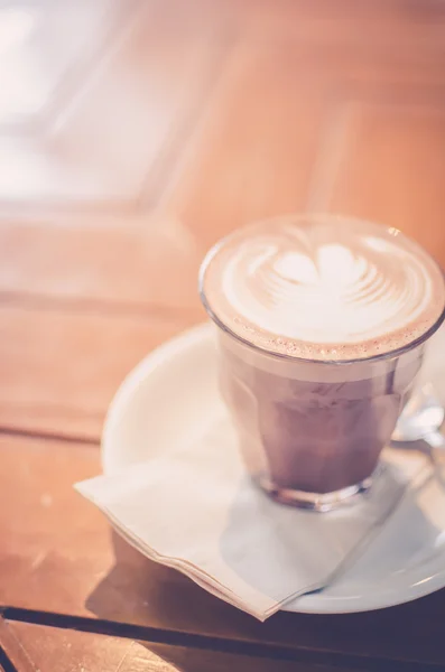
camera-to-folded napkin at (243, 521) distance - 41.1 centimeters
